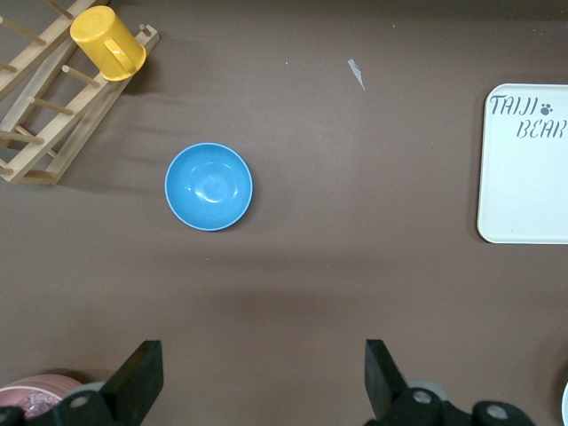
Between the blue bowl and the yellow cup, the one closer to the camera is the yellow cup.
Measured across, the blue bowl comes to 13.5 centimeters.
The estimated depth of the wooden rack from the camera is 51.4 centimeters.
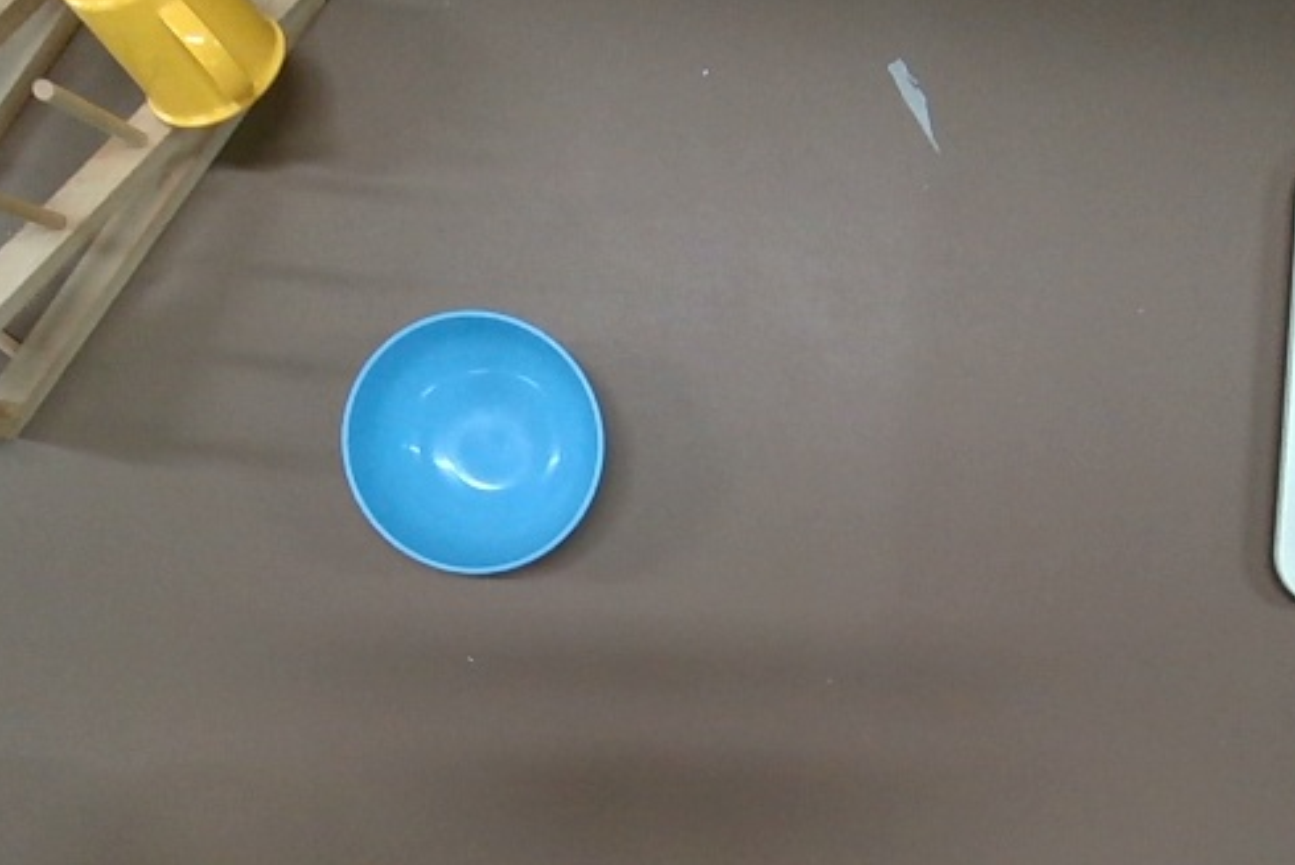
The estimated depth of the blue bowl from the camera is 56.3 centimeters.
